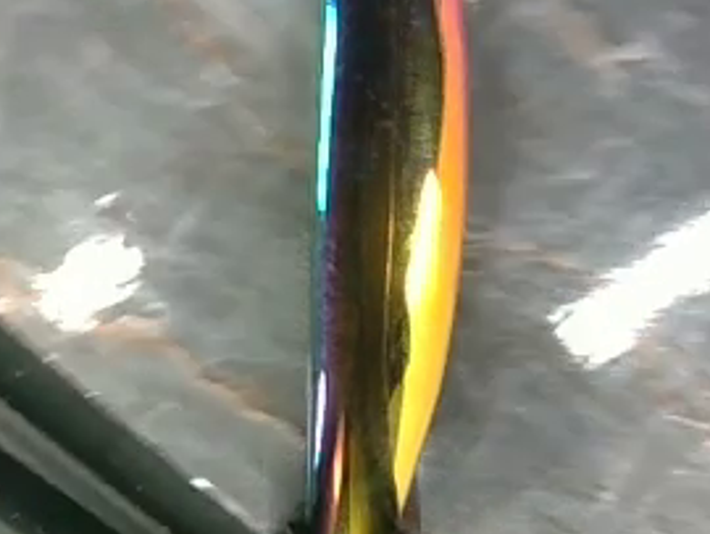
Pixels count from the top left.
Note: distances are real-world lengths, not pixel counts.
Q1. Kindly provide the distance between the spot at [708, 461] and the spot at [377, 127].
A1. 73 mm

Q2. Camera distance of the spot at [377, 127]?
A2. 113 mm

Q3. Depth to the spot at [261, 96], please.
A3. 116 mm

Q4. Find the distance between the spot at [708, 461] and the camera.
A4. 146 mm

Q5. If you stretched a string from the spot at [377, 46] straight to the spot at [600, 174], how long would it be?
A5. 32 mm

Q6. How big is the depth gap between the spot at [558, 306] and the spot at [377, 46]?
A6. 22 mm

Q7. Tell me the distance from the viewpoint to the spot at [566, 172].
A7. 123 mm

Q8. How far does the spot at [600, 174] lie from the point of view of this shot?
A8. 123 mm

